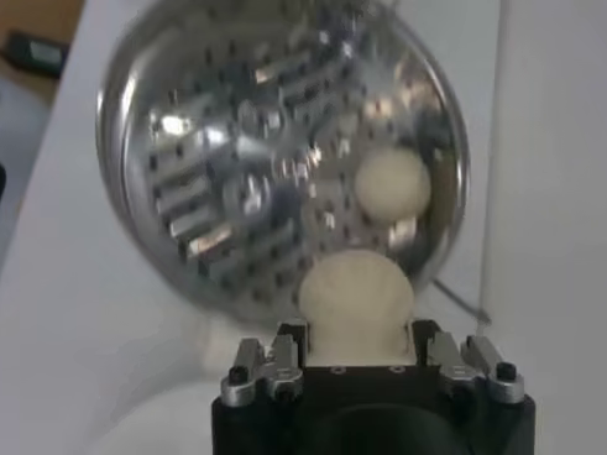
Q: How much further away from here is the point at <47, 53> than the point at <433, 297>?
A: 616 millimetres
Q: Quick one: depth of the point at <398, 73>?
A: 381 millimetres
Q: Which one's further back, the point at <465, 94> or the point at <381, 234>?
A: the point at <465, 94>
